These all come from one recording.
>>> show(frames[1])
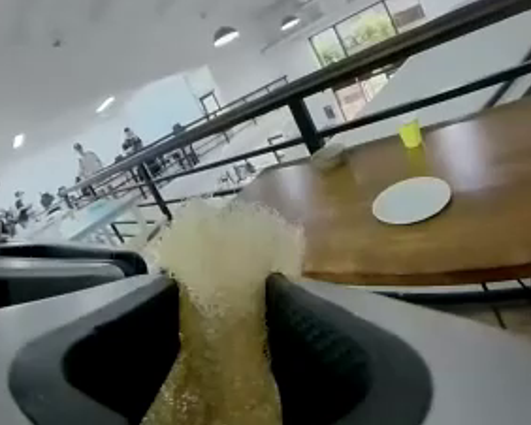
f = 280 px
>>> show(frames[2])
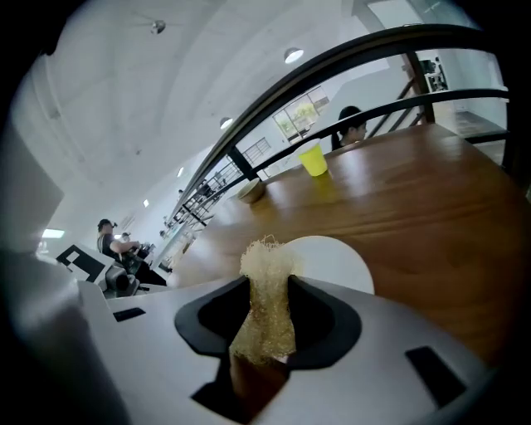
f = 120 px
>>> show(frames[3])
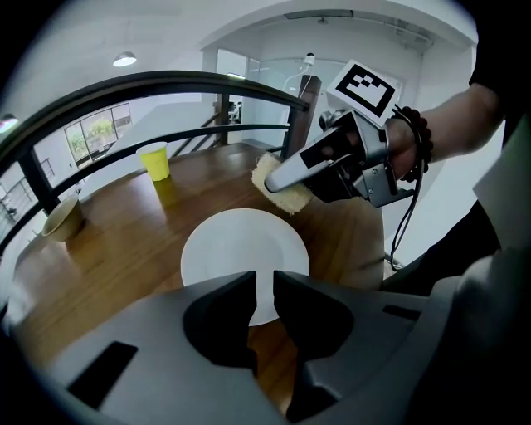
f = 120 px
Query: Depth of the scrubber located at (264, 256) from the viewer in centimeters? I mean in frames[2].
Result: 9.4 centimeters
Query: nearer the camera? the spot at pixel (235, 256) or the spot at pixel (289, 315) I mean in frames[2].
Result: the spot at pixel (289, 315)
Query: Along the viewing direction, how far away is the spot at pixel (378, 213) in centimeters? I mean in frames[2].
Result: 14.1 centimeters
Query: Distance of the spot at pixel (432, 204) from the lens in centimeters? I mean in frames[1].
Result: 52.7 centimeters
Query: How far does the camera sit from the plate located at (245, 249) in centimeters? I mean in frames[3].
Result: 16.0 centimeters
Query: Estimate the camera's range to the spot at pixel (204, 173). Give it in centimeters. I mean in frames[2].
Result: 80.8 centimeters
